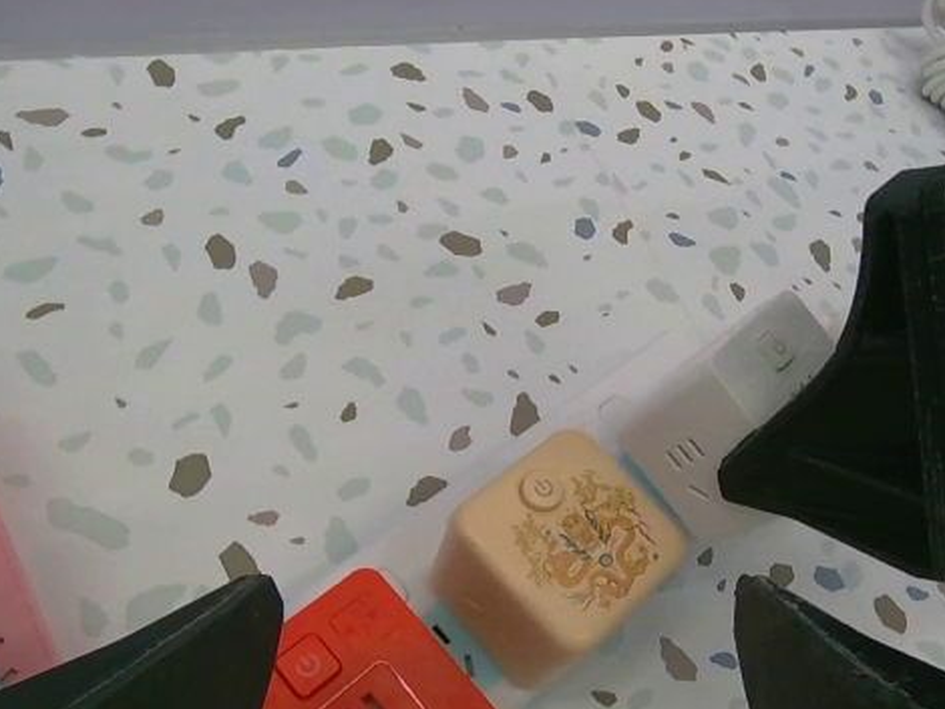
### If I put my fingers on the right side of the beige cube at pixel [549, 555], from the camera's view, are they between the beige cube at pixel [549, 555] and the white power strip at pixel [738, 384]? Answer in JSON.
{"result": "yes"}

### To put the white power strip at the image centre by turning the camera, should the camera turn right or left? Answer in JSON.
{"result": "right"}

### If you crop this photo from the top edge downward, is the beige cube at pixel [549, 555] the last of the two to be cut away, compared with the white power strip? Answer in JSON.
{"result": "yes"}

